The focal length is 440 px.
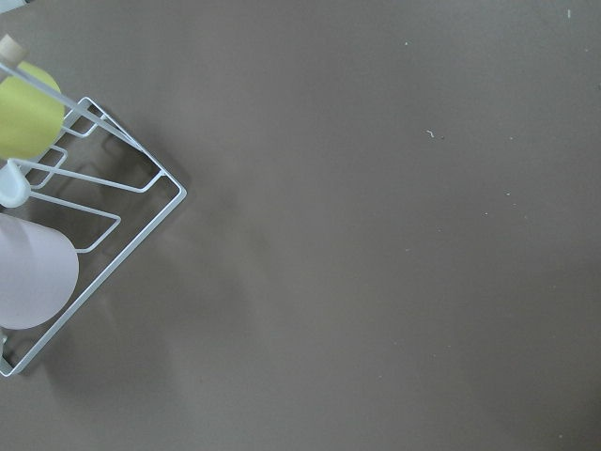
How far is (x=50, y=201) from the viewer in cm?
40.5

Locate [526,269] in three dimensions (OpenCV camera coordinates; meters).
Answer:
(0.191, 0.035, 0.370)

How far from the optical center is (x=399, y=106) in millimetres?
392

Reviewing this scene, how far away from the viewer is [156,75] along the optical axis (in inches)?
16.21

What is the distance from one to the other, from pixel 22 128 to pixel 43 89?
0.163ft

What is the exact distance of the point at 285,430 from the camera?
371 millimetres

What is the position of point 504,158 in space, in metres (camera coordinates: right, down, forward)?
(0.178, -0.061, 0.381)

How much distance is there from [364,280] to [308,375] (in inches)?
3.72

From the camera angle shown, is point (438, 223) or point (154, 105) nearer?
point (438, 223)

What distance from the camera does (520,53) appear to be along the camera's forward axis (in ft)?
1.27

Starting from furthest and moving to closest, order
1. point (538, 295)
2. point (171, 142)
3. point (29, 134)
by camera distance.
point (171, 142)
point (538, 295)
point (29, 134)

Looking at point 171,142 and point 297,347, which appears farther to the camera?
point 171,142

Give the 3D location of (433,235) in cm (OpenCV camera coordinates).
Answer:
(11.5, 0.6, 37.9)

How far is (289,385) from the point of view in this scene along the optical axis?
1.230 ft

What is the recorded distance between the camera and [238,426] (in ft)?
1.23

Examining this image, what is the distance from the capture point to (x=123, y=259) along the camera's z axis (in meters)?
0.39

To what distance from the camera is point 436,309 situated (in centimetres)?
37.2

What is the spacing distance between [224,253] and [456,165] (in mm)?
219

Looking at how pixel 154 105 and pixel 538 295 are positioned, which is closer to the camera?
pixel 538 295

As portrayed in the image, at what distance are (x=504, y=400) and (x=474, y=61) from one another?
0.965 feet

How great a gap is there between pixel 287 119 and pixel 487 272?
220mm

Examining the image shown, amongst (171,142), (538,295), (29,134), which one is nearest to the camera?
(29,134)

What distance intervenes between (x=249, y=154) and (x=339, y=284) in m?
0.14
